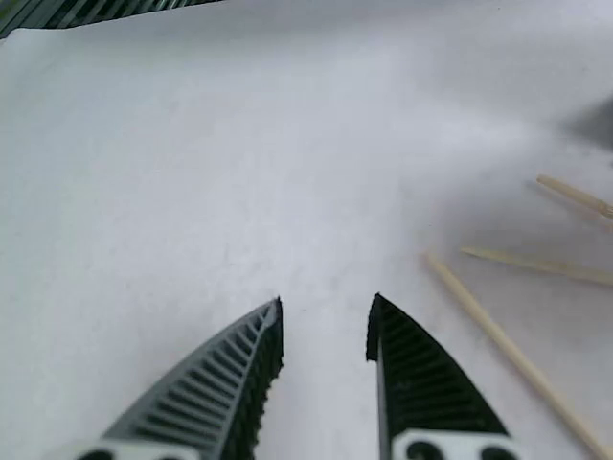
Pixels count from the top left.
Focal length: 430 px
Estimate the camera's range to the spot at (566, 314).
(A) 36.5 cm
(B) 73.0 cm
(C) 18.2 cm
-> (C) 18.2 cm
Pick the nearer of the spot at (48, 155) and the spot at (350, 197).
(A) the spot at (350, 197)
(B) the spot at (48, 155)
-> (A) the spot at (350, 197)
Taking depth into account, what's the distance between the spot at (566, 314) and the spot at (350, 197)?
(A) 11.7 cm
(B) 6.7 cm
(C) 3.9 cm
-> (A) 11.7 cm
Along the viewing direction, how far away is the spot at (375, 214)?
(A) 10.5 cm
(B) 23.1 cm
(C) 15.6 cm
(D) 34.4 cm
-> (B) 23.1 cm
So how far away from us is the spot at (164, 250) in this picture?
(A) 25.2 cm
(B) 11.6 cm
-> (A) 25.2 cm
